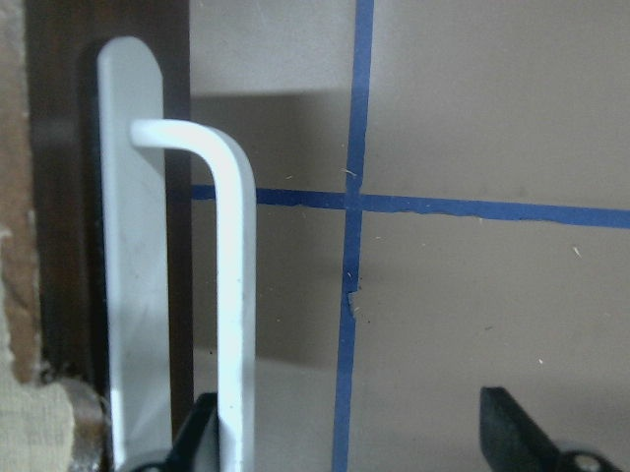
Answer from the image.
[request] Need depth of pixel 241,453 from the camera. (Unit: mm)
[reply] approximately 137 mm
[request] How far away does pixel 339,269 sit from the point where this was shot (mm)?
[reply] approximately 275 mm
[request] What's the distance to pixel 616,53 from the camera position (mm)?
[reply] approximately 231 mm
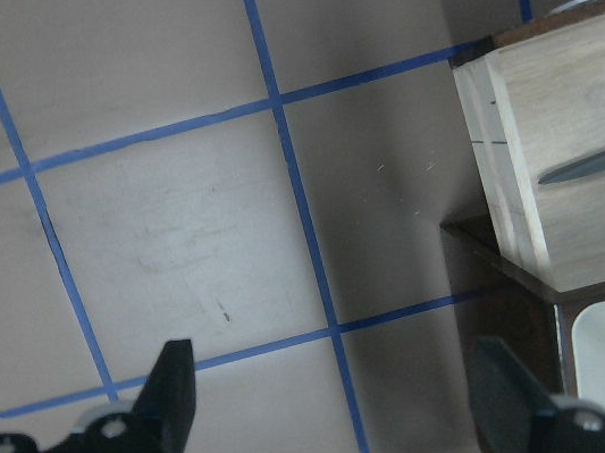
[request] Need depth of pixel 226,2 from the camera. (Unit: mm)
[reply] approximately 465 mm
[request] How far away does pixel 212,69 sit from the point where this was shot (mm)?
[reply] approximately 474 mm
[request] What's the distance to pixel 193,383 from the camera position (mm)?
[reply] approximately 151 mm
